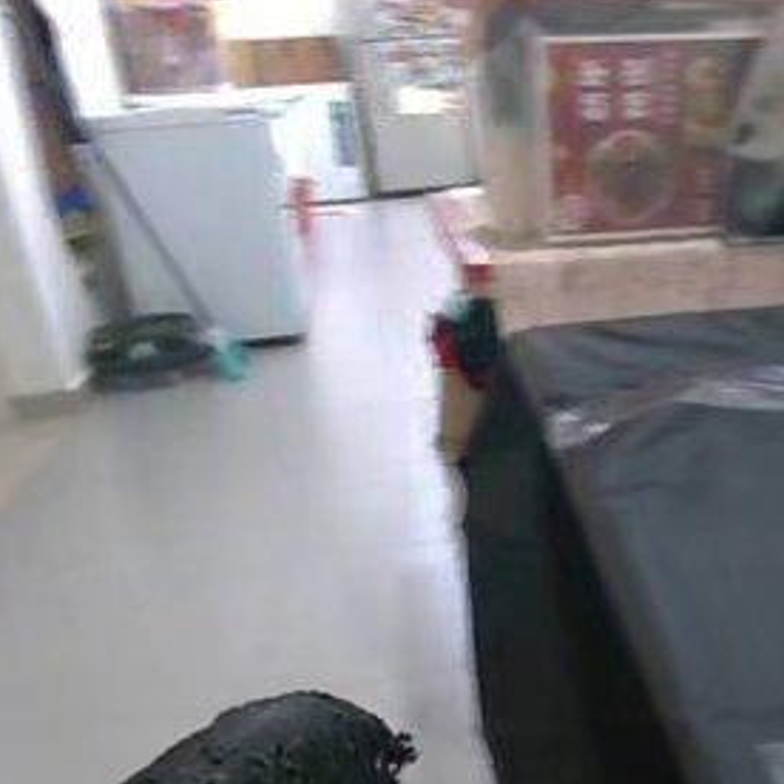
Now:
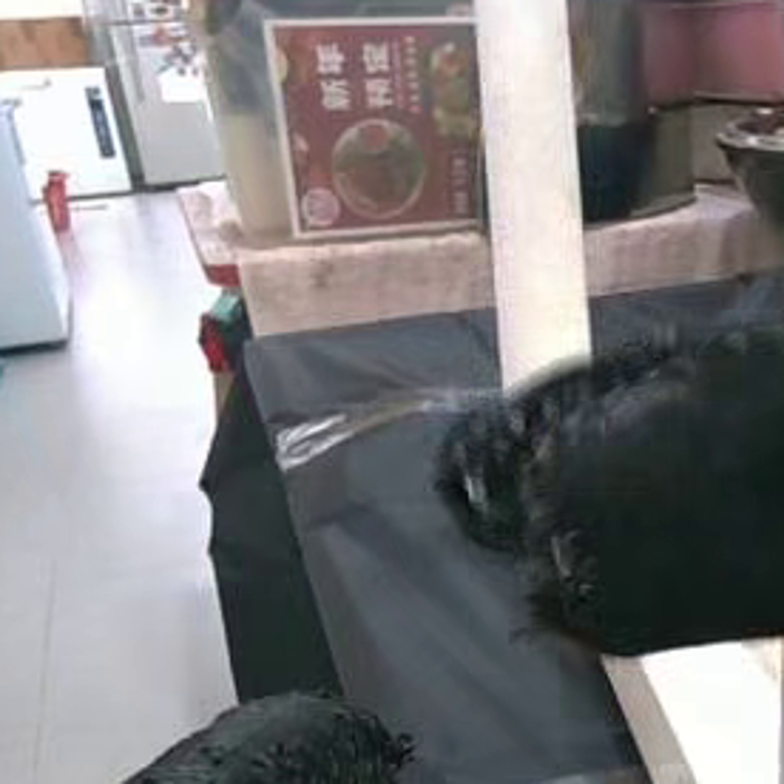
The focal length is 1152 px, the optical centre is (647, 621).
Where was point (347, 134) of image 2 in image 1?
[603, 144]
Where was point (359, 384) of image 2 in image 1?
[623, 373]
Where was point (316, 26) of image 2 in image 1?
[583, 43]
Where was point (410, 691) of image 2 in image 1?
[698, 645]
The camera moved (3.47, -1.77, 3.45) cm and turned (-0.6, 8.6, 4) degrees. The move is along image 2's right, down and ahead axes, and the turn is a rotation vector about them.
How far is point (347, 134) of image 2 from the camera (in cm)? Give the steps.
In image 1: (603, 144)
Lens distortion: small
Corrected for the turn = (603, 144) rotated by (0.6, -8.6, -4) degrees = (392, 131)
Disparity in x = 392 - 347 = 45 px
Pixels from centre = 392 - 647 = -255 px
Depth = (focal length · move right - pixels from centre · move ahead) / disparity = (1152 · 3.47 - (-255) · 3.45) / 45 = (3997.44 - (-879.75)) / 45 = 4877.19 / 45 = 108.4 cm
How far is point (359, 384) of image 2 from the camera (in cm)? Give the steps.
In image 1: (623, 373)
Lens distortion: small
Corrected for the turn = (623, 373) rotated by (0.6, -8.6, -4) degrees = (430, 365)
Disparity in x = 430 - 359 = 71 px
Pixels from centre = 430 - 647 = -217 px
Depth = (focal length · move right - pixels from centre · move ahead) / disparity = (1152 · 3.47 - (-217) · 3.45) / 71 = (3997.44 - (-748.65)) / 71 = 4746.09 / 71 = 66.8 cm
